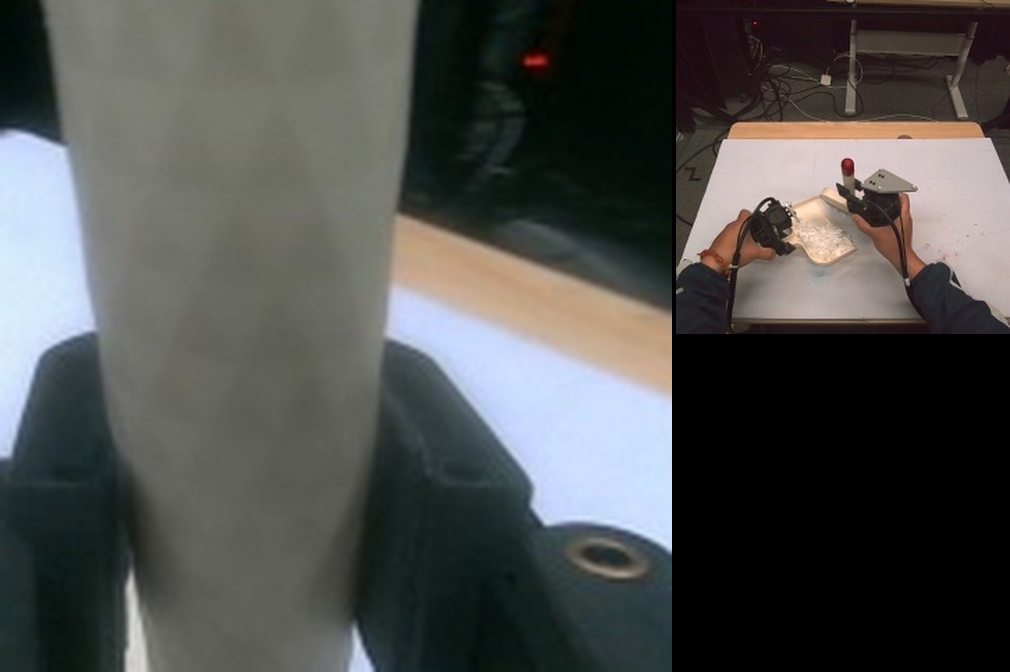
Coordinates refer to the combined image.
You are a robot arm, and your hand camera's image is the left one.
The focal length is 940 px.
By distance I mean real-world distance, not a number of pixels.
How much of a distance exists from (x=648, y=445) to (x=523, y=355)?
0.06 meters

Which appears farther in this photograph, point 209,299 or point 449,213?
point 449,213

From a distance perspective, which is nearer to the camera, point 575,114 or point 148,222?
point 148,222

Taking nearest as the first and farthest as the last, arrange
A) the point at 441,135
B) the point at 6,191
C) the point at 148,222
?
the point at 148,222 → the point at 6,191 → the point at 441,135

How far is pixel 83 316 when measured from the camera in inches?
14.75

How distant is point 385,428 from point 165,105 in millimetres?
40

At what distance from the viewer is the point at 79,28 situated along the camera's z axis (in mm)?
59

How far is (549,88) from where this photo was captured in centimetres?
199.6

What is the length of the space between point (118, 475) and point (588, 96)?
197.3 cm

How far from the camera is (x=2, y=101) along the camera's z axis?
4.388 feet

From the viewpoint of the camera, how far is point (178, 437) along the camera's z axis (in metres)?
0.07

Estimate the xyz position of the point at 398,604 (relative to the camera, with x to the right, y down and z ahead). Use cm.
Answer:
(0.5, 2.3, 8.2)

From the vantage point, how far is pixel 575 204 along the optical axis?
6.623ft

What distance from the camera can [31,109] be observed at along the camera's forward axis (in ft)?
4.58

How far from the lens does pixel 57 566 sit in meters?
0.07

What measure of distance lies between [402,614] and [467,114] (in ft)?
6.09

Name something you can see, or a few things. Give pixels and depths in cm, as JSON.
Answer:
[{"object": "pale shaft", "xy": [234, 191], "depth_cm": 6.2}]

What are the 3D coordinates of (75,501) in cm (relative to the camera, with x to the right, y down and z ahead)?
(-2.1, 1.4, 7.4)
